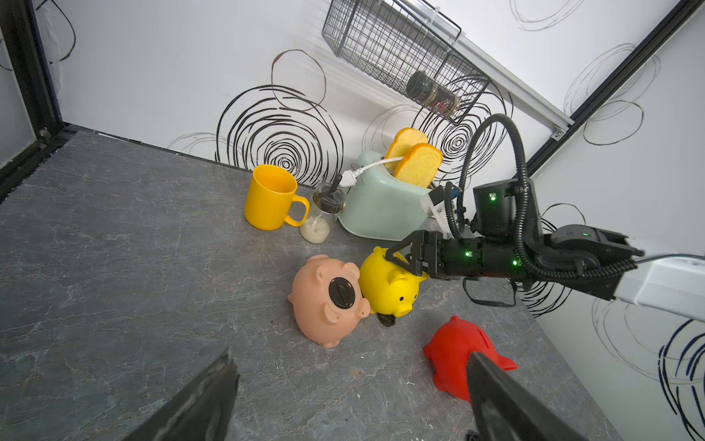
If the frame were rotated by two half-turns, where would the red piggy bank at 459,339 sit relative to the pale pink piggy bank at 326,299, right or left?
Right
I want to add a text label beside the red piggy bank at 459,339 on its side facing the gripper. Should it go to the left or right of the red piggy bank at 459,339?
Left
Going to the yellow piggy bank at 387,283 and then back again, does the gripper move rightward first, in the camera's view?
Yes
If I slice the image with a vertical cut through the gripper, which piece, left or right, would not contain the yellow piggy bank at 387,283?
Left
